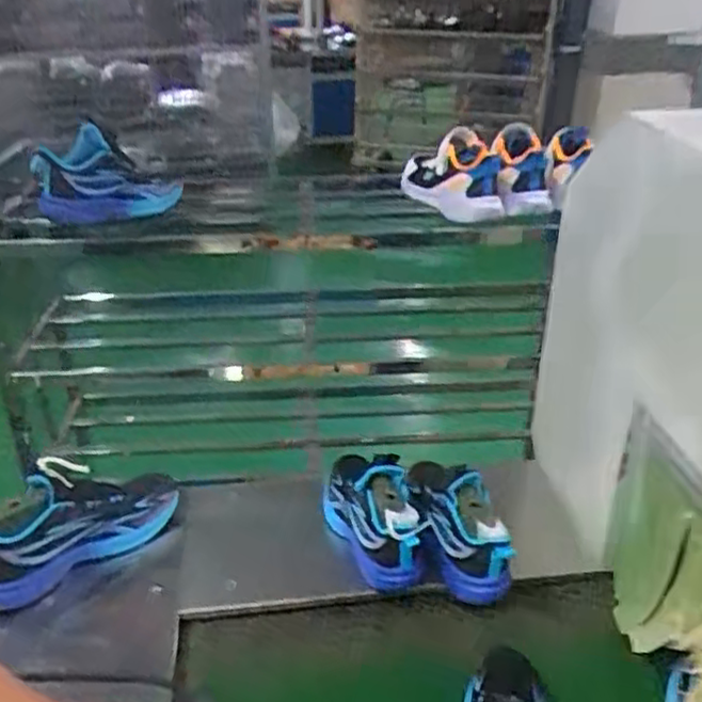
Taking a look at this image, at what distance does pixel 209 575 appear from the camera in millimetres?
1068

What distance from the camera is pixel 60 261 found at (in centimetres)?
129.2

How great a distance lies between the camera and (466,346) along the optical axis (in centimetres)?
136.4

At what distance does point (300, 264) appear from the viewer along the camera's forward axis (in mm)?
1577

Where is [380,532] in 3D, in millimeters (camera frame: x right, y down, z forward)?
(36, 225, 922)

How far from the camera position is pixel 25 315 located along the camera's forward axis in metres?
1.244

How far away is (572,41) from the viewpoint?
2.480 m

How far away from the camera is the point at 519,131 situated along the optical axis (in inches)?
45.32

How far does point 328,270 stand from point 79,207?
0.577 metres

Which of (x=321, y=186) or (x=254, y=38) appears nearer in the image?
(x=321, y=186)

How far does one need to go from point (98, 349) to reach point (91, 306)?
10.4 cm

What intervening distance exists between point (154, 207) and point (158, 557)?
20.60 inches

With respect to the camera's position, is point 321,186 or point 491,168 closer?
point 491,168

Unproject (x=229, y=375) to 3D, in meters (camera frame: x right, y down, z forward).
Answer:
(-0.208, 0.041, 1.281)

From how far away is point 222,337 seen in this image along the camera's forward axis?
137.0 centimetres

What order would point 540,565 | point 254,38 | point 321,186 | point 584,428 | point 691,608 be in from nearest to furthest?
point 691,608 → point 540,565 → point 584,428 → point 321,186 → point 254,38

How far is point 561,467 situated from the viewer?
119.5 centimetres

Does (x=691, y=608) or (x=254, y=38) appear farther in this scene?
(x=254, y=38)

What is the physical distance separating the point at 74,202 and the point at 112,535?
0.473 m

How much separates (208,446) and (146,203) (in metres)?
0.542

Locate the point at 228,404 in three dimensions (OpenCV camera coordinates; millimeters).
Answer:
(-249, 110, 1521)

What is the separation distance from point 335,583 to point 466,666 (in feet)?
0.806

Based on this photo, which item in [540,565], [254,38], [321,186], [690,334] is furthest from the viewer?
[254,38]
